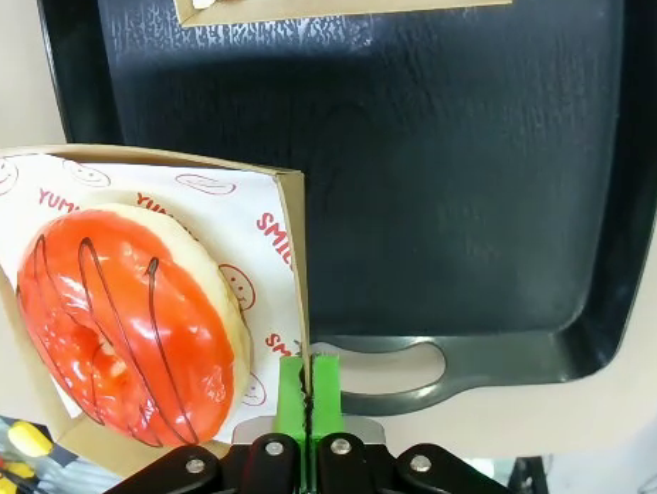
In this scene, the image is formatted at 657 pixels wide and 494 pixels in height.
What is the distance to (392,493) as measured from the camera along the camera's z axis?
0.094 meters

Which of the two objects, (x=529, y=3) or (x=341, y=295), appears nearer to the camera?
(x=529, y=3)

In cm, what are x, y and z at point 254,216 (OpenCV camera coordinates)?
(-1.9, -0.8, 13.1)

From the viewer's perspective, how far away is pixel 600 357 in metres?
0.263

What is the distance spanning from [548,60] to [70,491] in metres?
0.881

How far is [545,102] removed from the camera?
8.62 inches

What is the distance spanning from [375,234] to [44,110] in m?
0.193

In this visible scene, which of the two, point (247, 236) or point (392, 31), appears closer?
point (247, 236)

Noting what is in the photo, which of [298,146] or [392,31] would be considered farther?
[298,146]

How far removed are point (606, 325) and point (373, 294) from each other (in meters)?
0.135

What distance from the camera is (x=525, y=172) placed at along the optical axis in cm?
23.7

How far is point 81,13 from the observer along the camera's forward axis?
0.683 feet

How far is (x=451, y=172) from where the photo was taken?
24.1 cm

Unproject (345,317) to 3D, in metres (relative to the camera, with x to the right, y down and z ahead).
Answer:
(0.010, 0.040, 0.292)

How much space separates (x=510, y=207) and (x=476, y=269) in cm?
3.9

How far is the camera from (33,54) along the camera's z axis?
232 millimetres

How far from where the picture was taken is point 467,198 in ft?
0.811
